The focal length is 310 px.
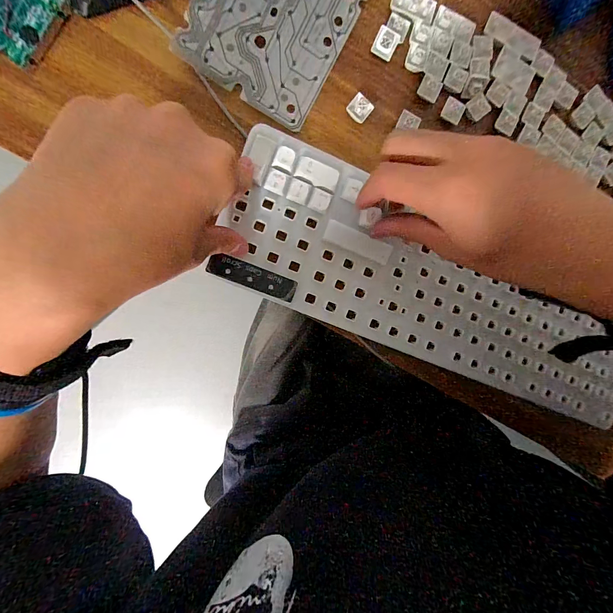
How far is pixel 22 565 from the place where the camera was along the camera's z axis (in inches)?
8.70

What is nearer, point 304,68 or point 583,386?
point 304,68

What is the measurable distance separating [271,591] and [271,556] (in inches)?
0.82

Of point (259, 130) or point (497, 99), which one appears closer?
point (259, 130)

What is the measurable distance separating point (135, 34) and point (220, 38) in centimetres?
6.1

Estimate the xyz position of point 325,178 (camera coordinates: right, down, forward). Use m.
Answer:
(0.015, -0.103, 0.251)

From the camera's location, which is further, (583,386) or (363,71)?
(583,386)

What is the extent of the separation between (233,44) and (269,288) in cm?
18.9

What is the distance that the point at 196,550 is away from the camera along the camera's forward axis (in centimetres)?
30.0

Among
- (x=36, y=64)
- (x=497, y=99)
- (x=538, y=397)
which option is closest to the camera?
(x=36, y=64)

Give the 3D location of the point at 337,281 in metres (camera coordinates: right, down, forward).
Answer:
(0.026, -0.021, 0.263)

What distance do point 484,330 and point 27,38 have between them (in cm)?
42.6

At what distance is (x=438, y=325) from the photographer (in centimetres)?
27.8

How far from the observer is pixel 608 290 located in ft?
0.63

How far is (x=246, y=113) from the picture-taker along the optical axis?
24.8 centimetres

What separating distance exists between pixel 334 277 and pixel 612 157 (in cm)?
28.6

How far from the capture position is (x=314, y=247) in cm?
25.7

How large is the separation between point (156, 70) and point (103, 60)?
1.50 inches

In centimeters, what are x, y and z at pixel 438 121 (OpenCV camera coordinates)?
(11.4, -16.0, 26.8)

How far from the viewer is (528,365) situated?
0.29 meters

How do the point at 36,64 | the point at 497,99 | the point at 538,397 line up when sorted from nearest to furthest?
the point at 36,64, the point at 497,99, the point at 538,397

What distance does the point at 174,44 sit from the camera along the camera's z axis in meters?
0.23

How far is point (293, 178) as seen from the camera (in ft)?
0.82
